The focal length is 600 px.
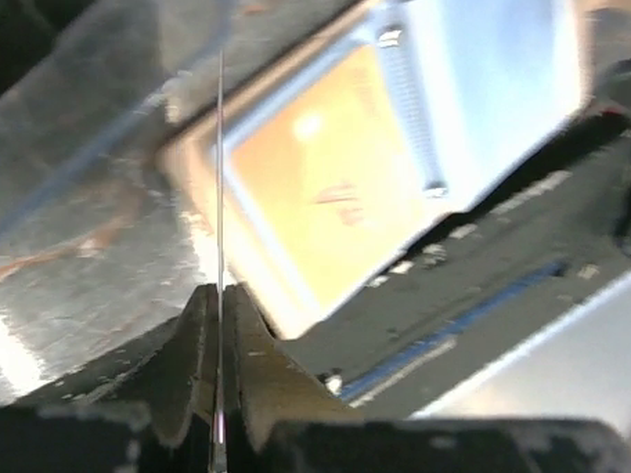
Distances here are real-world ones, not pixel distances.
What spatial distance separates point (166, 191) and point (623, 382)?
0.452 m

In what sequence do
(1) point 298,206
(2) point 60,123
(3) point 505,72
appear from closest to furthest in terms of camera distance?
(2) point 60,123 → (1) point 298,206 → (3) point 505,72

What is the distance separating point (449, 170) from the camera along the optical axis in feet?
0.757

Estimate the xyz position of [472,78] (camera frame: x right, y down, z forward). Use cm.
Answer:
(5.2, -5.4, 21.0)

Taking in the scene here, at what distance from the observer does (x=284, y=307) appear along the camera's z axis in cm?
22.2

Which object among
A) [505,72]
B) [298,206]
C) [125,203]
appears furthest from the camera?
[505,72]

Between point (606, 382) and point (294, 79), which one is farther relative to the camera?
point (606, 382)

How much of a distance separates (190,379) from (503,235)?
23.2 centimetres

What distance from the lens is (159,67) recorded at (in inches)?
5.99

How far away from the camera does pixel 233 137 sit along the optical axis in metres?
0.176

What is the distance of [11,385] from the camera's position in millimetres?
179

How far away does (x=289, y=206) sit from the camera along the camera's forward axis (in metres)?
0.196

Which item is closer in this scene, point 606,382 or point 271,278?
point 271,278

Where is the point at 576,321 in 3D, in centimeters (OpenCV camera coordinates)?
(15.5, 5.1, 38.8)

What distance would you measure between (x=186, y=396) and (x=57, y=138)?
9.6 centimetres

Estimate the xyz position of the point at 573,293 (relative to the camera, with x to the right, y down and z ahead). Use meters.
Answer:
(0.143, 0.032, 0.361)

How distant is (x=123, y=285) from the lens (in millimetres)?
183

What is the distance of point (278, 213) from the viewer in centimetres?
19.6

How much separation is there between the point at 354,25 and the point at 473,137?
71 mm

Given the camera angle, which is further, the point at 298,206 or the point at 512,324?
the point at 512,324

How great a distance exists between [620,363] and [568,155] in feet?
0.816

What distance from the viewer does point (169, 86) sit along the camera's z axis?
0.157 metres

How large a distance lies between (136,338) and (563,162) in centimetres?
21.0
